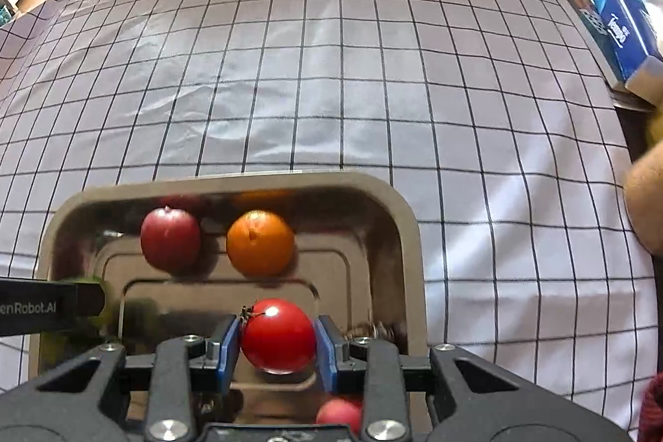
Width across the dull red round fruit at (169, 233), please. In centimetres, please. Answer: 3.9
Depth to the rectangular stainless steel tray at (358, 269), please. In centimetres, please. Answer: 23.4
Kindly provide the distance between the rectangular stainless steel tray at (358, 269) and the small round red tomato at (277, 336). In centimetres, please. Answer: 11.6
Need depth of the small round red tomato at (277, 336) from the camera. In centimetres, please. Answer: 13.1
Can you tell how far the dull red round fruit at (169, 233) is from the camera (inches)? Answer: 8.7
